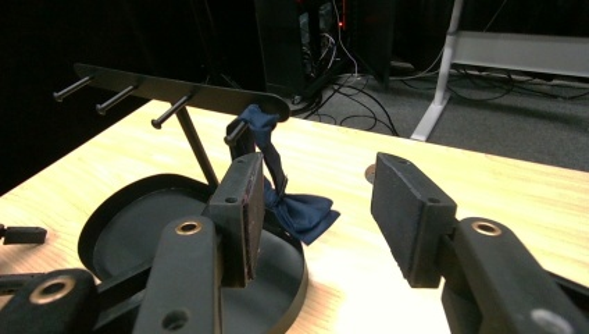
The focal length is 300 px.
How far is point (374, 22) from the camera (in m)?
1.51
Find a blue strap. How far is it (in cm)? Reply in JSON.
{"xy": [306, 215], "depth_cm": 25.5}
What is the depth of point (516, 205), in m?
0.34
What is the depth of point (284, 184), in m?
0.25
